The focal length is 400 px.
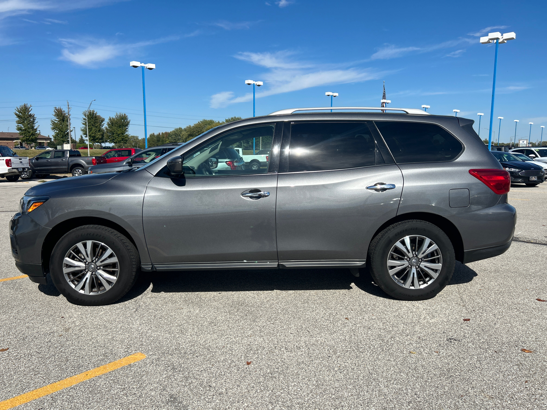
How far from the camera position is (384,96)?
49.3 metres

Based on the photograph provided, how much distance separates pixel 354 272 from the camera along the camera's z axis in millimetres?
4195

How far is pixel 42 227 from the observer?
3865 millimetres

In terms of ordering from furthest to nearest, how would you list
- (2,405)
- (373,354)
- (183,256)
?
(183,256) > (373,354) > (2,405)

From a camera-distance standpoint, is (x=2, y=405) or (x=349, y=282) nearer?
(x=2, y=405)

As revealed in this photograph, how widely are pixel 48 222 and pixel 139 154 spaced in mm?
12234

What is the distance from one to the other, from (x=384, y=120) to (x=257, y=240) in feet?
5.89

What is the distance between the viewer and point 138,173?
3988 mm

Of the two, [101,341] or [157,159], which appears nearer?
[101,341]

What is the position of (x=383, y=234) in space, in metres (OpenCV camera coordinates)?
(1.08, 0.29, 3.94)

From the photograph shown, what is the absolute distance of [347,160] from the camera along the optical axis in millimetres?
3986

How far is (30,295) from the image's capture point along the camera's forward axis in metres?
4.31

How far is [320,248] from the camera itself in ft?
12.8

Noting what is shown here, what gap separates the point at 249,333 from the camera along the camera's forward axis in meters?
3.37

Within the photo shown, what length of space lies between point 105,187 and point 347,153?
2.40 metres

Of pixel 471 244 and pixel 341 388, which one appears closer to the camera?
pixel 341 388

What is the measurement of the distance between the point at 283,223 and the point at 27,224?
248 cm

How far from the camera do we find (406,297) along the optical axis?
4.02 meters

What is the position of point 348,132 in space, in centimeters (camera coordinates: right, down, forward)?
(76, -74, 408)

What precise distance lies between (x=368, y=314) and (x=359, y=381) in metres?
1.13

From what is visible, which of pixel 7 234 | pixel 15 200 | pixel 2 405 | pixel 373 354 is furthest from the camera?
pixel 15 200

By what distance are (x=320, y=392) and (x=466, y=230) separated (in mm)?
2321

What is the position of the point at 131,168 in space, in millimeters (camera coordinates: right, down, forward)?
(-1571, -398, 4434)
